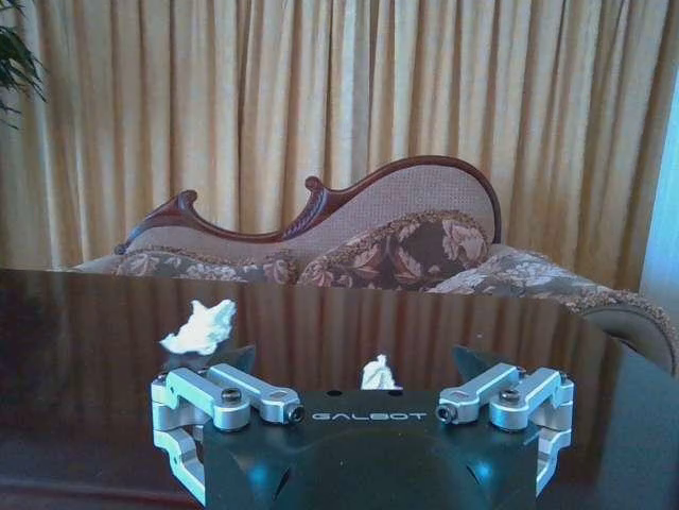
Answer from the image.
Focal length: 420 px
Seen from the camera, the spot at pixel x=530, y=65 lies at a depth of 2.17 meters.
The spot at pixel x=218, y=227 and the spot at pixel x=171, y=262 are 0.32 meters apart.
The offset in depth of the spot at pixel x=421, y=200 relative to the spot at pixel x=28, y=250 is -0.78 meters.
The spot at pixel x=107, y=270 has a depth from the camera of 1.61 meters.
